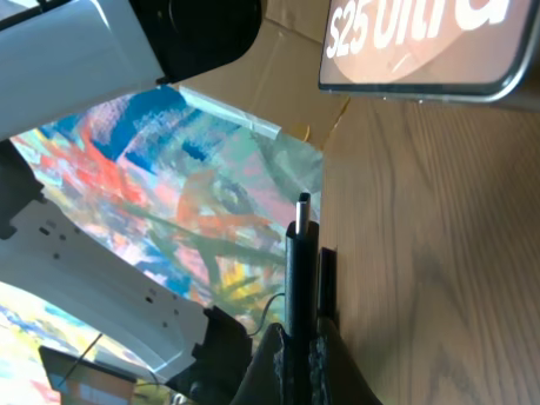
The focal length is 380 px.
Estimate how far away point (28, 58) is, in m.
0.21
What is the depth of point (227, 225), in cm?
108.4
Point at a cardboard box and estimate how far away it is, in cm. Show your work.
Position in the image: (264, 84)
Edges: (253, 114), (290, 30)
Apparent size = √((290 − 253)² + (114 − 30)²) = 92 px
True size ≈ 19.1 cm
Depth = focal length × true size ÷ apparent size = 380 × 19.1 ÷ 92 = 78.9 cm
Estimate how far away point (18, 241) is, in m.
0.28
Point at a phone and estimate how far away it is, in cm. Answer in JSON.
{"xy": [499, 52], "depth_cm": 4.4}
